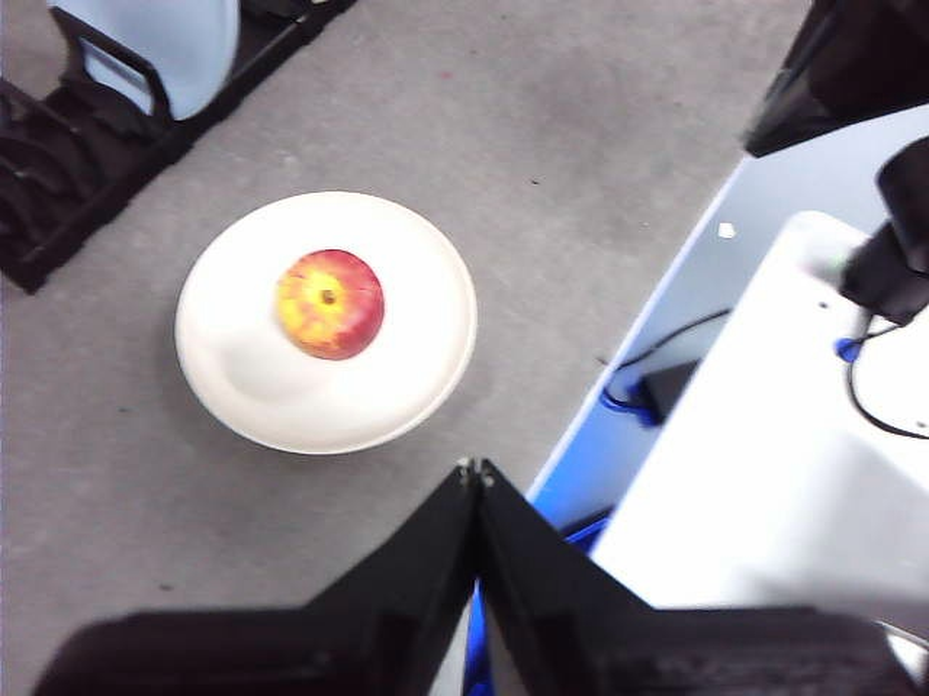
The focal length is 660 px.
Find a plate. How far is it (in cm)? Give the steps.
Pixel: (282, 398)
Edges: (176, 322), (476, 322)
Size in the image = 476 - 176 = 300 px
Physical size ≈ 20.4 cm
Depth = focal length × physical size / size in the image = 660 × 20.4 / 300 = 44.9 cm
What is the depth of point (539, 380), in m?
0.464
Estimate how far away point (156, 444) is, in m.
0.440
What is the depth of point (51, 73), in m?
0.562
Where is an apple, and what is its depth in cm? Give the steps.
Pixel: (330, 296)
Edges: (292, 265), (369, 342)
Size in the image = √((369 - 292)² + (342 - 265)²) = 109 px
Physical size ≈ 7.4 cm
Depth = focal length × physical size / size in the image = 660 × 7.4 / 109 = 44.8 cm
